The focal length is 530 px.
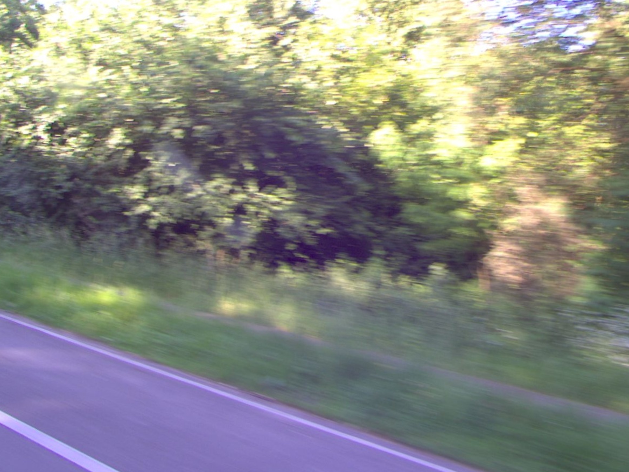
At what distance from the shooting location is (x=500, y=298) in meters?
9.47

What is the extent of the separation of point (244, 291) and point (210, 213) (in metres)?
1.72

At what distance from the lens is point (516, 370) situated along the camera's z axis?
7884mm

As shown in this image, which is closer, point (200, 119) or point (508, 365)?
point (508, 365)

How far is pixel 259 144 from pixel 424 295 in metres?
4.73

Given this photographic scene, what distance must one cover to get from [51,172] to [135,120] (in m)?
3.87

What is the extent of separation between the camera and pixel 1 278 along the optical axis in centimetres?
834

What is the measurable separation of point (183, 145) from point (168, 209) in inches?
60.7

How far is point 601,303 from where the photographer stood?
8790mm

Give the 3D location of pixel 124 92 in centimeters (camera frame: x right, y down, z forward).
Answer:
(-410, -297, 1134)

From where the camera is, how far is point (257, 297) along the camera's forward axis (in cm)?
1086

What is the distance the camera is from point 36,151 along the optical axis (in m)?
15.2

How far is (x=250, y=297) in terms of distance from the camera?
10963 mm

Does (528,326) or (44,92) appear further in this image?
(44,92)

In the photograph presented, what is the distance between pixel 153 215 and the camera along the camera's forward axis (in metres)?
13.4

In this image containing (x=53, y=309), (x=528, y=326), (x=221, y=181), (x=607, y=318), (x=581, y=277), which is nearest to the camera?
(x=53, y=309)

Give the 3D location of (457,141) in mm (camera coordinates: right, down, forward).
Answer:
(3110, -1976, 11712)

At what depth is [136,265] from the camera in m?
12.4

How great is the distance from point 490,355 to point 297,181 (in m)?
6.15

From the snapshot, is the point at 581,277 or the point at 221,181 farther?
the point at 221,181

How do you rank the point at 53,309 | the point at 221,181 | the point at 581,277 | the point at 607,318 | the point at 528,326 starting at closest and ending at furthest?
the point at 53,309, the point at 607,318, the point at 528,326, the point at 581,277, the point at 221,181

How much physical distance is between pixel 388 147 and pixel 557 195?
4470mm

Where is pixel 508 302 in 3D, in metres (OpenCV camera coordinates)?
(3.46, 1.15, 9.62)
